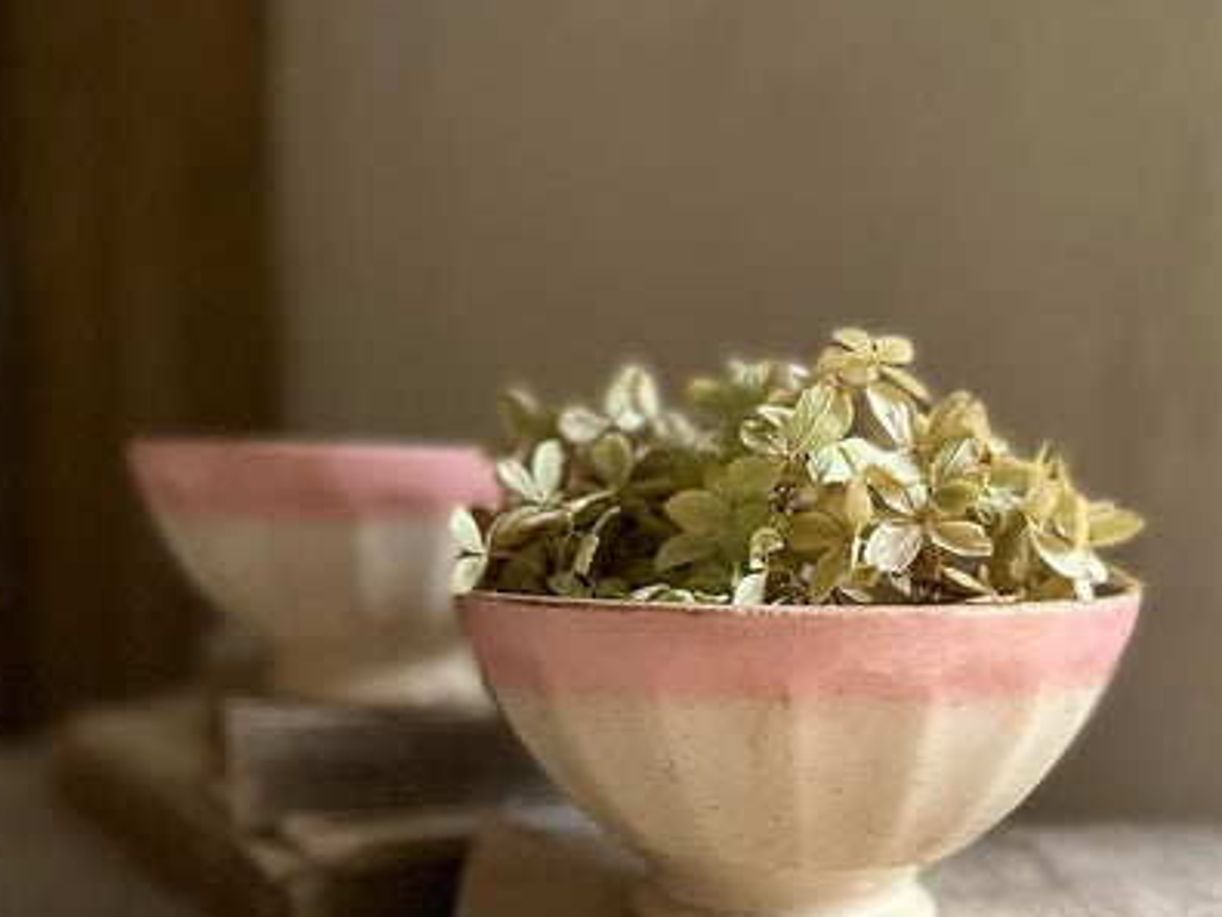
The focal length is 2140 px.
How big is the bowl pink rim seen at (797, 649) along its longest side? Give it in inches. 5.1
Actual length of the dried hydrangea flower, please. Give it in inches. 5.6
